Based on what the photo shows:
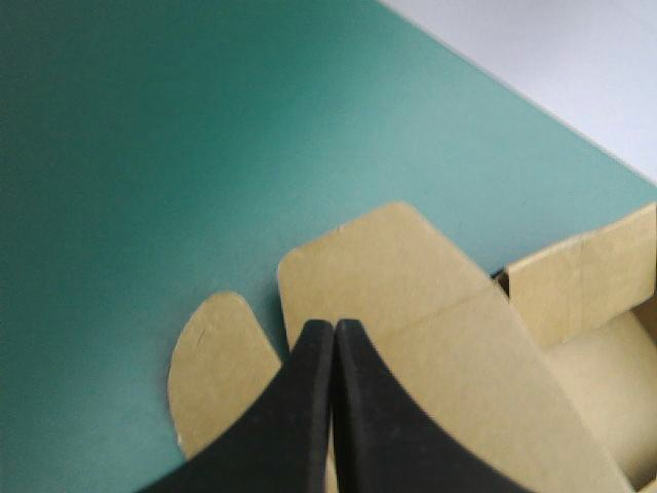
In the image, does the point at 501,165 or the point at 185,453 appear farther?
the point at 501,165

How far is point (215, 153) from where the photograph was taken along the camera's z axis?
1.650 feet

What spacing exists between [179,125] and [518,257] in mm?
370

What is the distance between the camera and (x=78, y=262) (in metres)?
0.436

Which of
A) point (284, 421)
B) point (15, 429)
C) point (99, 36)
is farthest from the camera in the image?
point (99, 36)

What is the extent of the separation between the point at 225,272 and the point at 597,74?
21.50 inches

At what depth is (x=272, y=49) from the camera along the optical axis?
0.569m

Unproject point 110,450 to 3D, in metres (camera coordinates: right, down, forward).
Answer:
(-0.163, 0.171, 0.385)

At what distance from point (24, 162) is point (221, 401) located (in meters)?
0.280

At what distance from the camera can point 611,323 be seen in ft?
1.696

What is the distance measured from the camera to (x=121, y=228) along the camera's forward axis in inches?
17.90

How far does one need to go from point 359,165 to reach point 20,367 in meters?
0.349

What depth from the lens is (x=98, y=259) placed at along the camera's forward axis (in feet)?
1.444

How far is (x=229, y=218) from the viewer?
1.570 feet

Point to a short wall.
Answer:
(580, 271)

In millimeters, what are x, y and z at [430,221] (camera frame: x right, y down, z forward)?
(106, -1, 522)

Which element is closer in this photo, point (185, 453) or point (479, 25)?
point (185, 453)

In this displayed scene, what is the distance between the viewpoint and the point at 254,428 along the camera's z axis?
0.074 metres
